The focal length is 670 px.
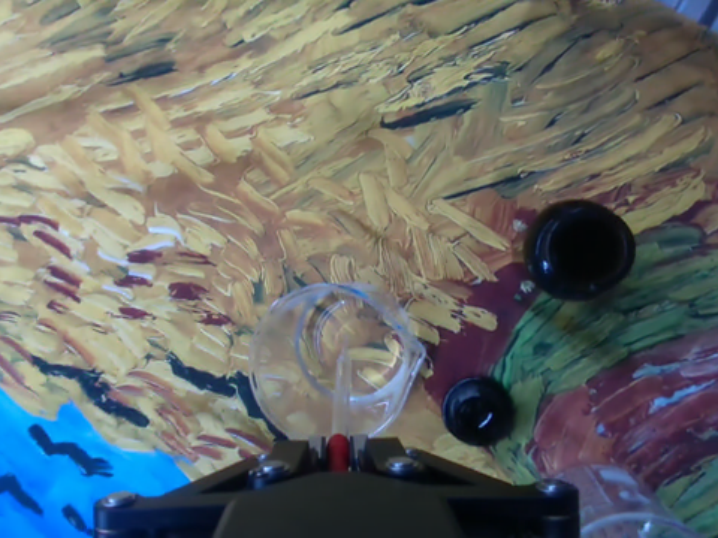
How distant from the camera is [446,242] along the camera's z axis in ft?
1.455

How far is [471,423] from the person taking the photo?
0.425 metres

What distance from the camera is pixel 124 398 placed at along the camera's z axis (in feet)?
1.550

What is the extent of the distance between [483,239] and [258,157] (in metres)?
0.161

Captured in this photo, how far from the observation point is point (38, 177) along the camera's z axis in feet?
1.570

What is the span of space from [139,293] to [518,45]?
0.996 ft

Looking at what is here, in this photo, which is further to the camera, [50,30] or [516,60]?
[50,30]

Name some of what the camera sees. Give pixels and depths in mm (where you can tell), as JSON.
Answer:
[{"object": "small black cap", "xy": [477, 410], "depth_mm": 423}, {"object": "empty-looking glass", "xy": [332, 359]}, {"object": "dropper", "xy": [347, 392]}, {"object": "dark bottle", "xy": [581, 250], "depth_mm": 339}]

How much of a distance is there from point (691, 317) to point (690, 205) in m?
0.070

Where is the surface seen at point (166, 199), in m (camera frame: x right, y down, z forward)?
(-0.133, -0.048, 0.466)

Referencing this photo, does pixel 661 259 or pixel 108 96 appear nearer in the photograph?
pixel 661 259

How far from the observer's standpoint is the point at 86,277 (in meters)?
0.475

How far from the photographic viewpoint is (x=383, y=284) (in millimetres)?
449

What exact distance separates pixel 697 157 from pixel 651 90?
0.166 ft

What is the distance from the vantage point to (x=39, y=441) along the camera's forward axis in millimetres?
481

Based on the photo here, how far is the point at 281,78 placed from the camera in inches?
17.92

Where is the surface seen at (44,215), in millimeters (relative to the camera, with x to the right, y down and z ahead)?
(-224, -38, 478)
